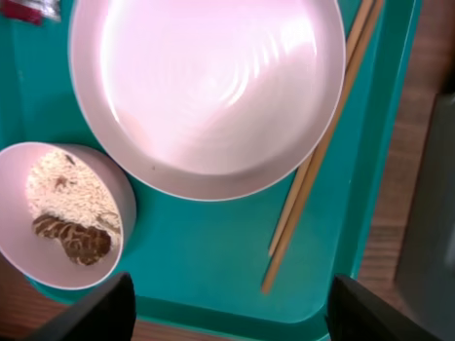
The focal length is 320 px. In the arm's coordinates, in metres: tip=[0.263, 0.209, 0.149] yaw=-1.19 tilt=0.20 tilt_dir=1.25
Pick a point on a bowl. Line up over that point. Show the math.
Bowl: at (32, 252)
Going straight down, the gripper lands at: (260, 163)
Offset right in the picture: about -0.188 m
Offset up in the picture: about -0.083 m
Picture right, in the arm's axes = (cos(yaw), sin(yaw)) = (cos(-1.19), sin(-1.19)) = (0.372, -0.928)
Picture up, in the arm's axes = (-sin(yaw), cos(yaw)) = (0.928, 0.372)
Move = offset right * picture right + offset up * picture up = -0.188 * (0.372, -0.928) + (-0.083) * (0.928, 0.372) = (-0.147, 0.144) m
Goal = tip + move = (0.263, 0.209) + (-0.147, 0.144) = (0.116, 0.353) m
Distance to move = sqrt((-0.147)^2 + 0.144^2) = 0.206 m
Lined up already (within 0.02 m)? 0.206 >= 0.02, so no
